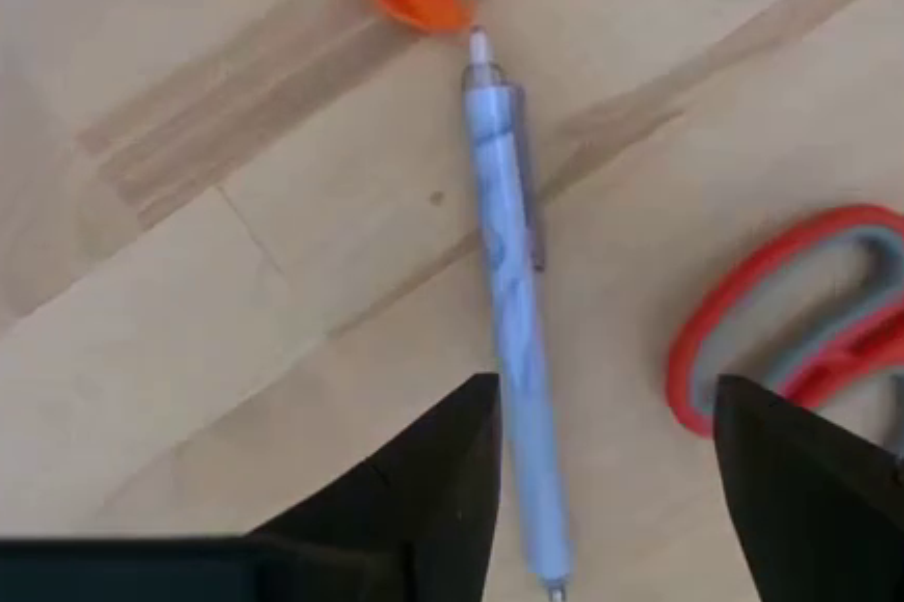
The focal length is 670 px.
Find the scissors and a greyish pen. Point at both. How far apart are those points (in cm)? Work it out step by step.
Scissors: pixel (848, 314), depth ≈ 16.6 cm
Greyish pen: pixel (512, 283), depth ≈ 16.0 cm
Difference in the image plane ≈ 8.4 cm
Depth difference = 16.6 - 16.0 = 0.6 cm
Straight-line distance = √(difference in the image plane² + depth difference²) = √(8.4² + 0.6²) = 8.4 cm
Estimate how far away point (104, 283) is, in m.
0.17
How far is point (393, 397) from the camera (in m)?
0.17
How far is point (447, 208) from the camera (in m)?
0.16
